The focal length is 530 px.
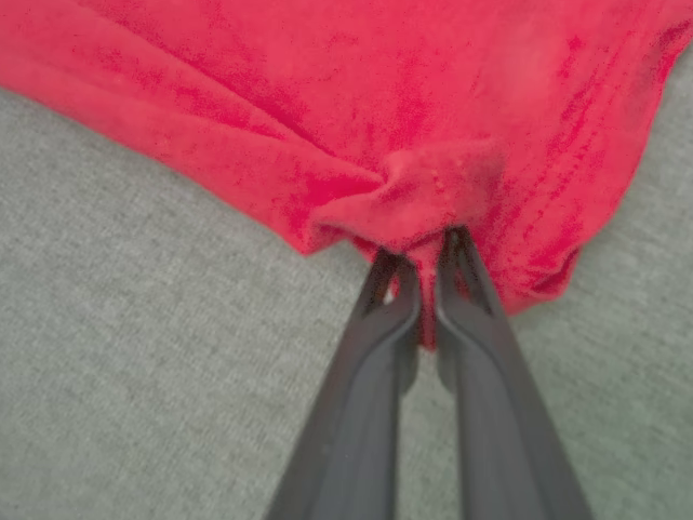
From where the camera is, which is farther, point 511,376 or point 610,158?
point 610,158

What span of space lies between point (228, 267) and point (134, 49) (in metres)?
0.07

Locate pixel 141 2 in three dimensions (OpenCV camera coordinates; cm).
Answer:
(-6.0, -7.5, 15.5)

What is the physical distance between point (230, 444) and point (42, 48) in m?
0.12

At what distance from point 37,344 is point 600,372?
139mm

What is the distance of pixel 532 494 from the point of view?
0.189 ft

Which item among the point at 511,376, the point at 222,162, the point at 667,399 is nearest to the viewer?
the point at 511,376

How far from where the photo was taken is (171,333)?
14.0 centimetres

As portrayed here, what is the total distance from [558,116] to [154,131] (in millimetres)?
106

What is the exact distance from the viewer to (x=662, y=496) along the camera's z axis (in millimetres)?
112

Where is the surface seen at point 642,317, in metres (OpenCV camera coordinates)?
(0.069, 0.014, 0.118)

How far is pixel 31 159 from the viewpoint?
0.511ft

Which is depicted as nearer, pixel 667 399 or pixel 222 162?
pixel 667 399

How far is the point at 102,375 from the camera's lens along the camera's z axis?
0.468ft

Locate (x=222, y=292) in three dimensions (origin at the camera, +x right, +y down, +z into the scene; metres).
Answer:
(-0.031, 0.008, 0.139)

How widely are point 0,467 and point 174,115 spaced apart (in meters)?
0.10

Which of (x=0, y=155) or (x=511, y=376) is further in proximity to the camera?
(x=0, y=155)

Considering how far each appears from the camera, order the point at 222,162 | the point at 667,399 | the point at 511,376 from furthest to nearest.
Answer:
the point at 222,162, the point at 667,399, the point at 511,376

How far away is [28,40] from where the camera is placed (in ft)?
0.52

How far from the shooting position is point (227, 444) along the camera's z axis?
0.439 ft

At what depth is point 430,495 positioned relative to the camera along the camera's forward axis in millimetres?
122

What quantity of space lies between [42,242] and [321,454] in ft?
0.39

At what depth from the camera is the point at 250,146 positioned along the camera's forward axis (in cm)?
13.6
